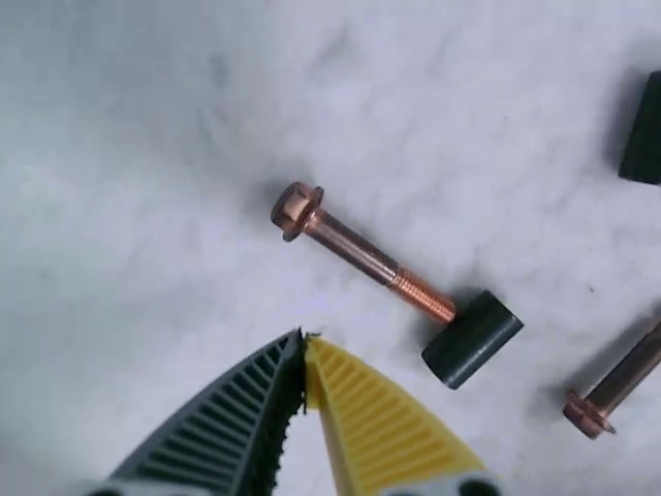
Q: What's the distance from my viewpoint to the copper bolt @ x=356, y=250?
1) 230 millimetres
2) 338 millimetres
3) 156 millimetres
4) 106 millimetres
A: 3)
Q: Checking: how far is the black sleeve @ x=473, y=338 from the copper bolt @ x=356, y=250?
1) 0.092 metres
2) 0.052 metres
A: 2)
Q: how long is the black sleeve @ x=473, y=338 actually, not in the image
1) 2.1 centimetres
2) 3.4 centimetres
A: 2)
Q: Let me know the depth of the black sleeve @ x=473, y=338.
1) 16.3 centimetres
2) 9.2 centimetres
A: 1)
